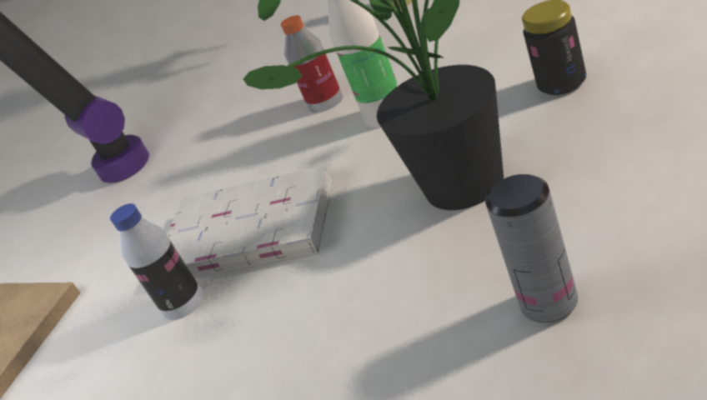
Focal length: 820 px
| the can at (532, 247) or the bottle at (313, 71) in front | the can |
| the point at (513, 335) or the jar at (554, 47) in front | the point at (513, 335) |
| the point at (688, 333) or the point at (26, 297) in front | the point at (688, 333) |
| the point at (329, 81) or the point at (515, 123) in front | the point at (515, 123) |
| the can at (532, 247) ↔ the bottle at (313, 71) distance | 0.56 m |
| the point at (373, 25) depth estimate | 1.03 m |
| lens-to-point at (393, 84) distance | 1.07 m |
| d(the point at (329, 81), the jar at (554, 47)) | 0.34 m |
